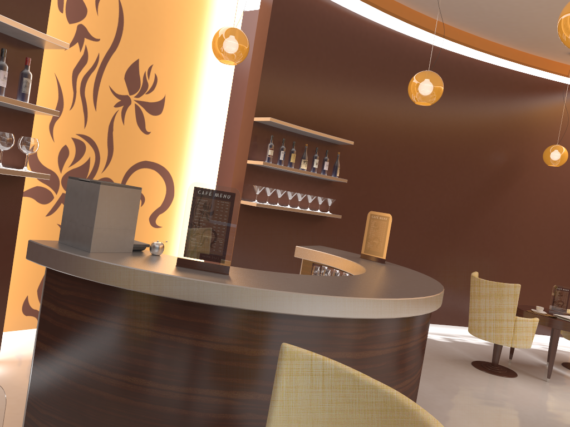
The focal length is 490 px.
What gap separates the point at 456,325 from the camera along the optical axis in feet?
23.0

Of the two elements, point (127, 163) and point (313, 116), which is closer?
point (127, 163)

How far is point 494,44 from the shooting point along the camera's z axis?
6.57 meters

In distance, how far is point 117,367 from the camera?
7.28 ft

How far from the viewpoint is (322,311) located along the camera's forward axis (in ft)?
7.31

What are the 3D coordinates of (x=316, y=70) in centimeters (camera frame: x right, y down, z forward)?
(36, -162, 559)

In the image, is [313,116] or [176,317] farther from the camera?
[313,116]

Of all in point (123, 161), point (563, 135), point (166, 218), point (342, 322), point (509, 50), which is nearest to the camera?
point (342, 322)

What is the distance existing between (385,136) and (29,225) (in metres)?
4.17

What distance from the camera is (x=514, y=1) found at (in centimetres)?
533

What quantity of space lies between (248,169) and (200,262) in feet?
9.37

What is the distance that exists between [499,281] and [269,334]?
5863 millimetres

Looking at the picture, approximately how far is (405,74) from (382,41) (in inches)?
20.9

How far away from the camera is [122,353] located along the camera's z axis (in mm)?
2214

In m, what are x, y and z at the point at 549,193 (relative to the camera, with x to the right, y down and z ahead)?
(3.87, -0.29, 7.23)

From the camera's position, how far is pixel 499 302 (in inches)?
202

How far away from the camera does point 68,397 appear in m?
2.30

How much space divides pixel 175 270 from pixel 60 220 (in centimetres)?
267

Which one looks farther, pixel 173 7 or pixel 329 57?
pixel 329 57

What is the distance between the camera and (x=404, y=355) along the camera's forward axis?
269 cm

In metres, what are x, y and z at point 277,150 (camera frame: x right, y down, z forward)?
(-0.08, -0.69, 5.37)

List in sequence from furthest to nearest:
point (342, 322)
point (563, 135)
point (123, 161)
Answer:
point (563, 135) → point (123, 161) → point (342, 322)

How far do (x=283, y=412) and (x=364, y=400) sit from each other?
285 millimetres
